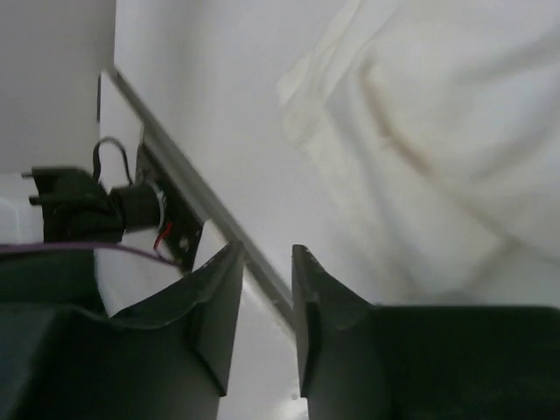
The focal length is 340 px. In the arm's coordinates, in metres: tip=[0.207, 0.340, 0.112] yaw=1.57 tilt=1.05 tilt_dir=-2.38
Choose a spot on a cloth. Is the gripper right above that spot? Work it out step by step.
Cloth: pixel (421, 108)
Where the gripper would land: (393, 222)
Error right in the image ≈ 0.015 m
Error up in the image ≈ 0.066 m
Image right, in the arm's axes = (cos(yaw), sin(yaw)) = (cos(1.57), sin(1.57)) = (0.001, 1.000)
Image up, in the arm's axes = (-sin(yaw), cos(yaw)) = (-1.000, 0.001)
Move = error right * image right + error up * image up = 0.015 * (0.001, 1.000) + 0.066 * (-1.000, 0.001) = (-0.066, 0.015) m
New position = tip + move = (0.207, 0.340) + (-0.066, 0.015) = (0.141, 0.355) m
Length of the move = sqrt((-0.066)^2 + 0.015^2) = 0.068 m
Lined up (within 0.02 m)? 0.068 >= 0.02, so no
